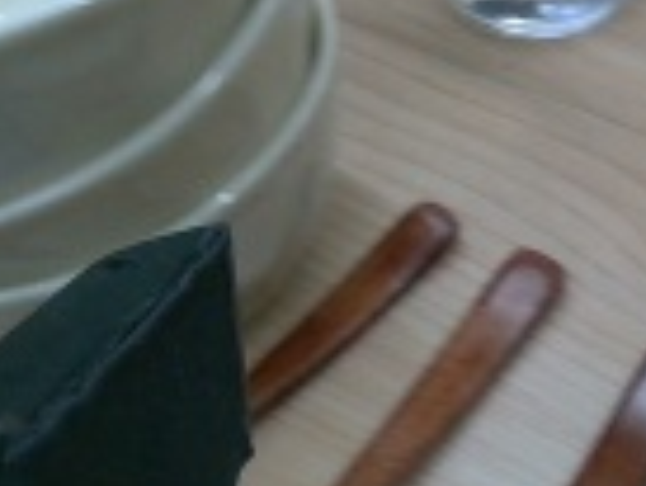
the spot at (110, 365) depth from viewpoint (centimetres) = 7.7
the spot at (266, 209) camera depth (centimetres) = 21.4
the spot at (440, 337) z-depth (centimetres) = 24.9
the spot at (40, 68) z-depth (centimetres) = 16.7
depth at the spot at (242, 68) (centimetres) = 18.9
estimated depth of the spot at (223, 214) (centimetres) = 20.3
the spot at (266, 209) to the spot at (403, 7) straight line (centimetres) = 13.7
